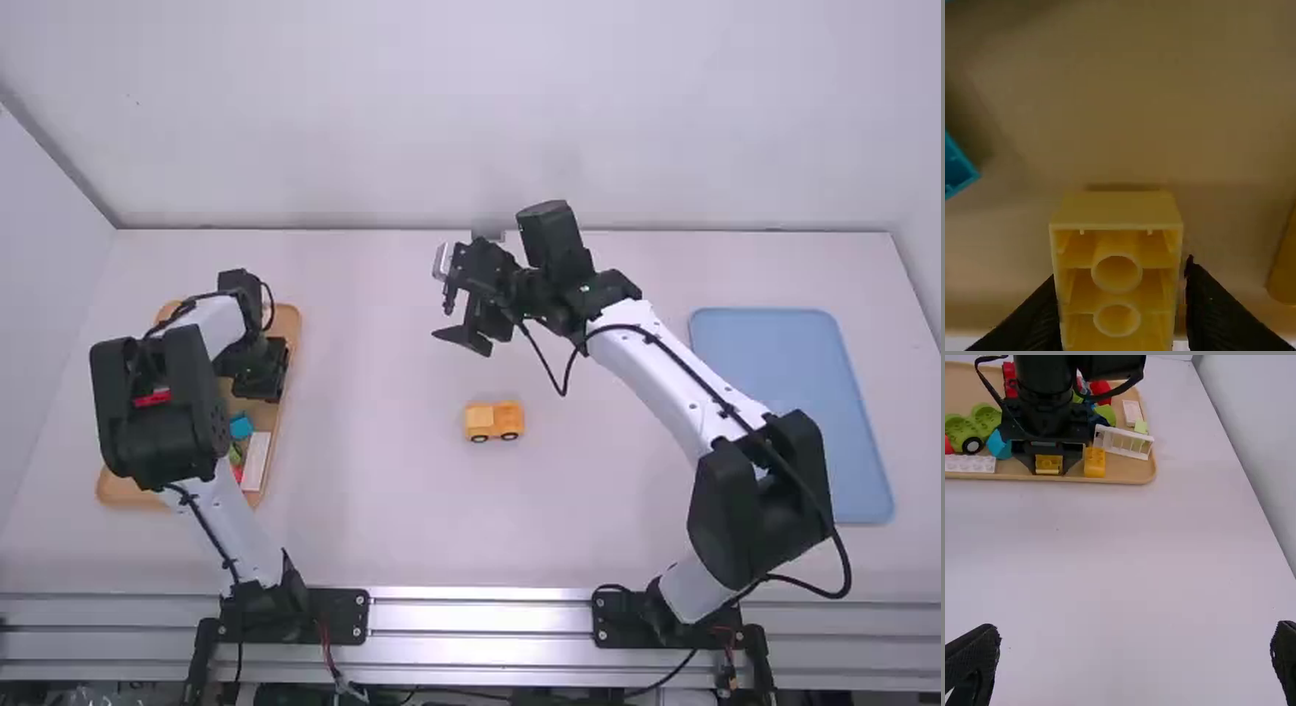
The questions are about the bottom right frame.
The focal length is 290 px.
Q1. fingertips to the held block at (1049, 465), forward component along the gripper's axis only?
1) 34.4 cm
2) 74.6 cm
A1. 1

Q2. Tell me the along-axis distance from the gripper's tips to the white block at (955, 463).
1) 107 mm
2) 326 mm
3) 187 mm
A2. 2

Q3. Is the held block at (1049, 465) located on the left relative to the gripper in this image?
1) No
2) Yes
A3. 2

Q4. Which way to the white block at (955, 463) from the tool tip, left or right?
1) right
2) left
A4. 2

